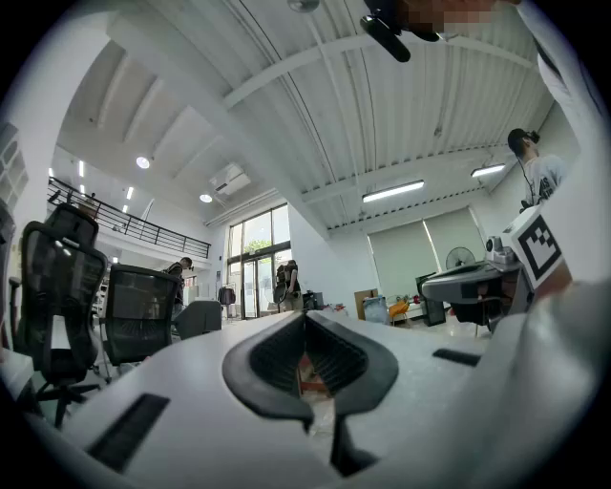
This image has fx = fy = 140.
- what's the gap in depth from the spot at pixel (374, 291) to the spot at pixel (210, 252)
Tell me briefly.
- Around 2.82 m, I think.
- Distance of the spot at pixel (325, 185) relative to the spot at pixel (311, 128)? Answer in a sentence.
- It comes to 1.16 m.
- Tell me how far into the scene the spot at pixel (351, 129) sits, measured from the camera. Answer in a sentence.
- It's about 1.53 m away.
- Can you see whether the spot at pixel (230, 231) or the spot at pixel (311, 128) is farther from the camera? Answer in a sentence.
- The spot at pixel (230, 231) sits farther back.
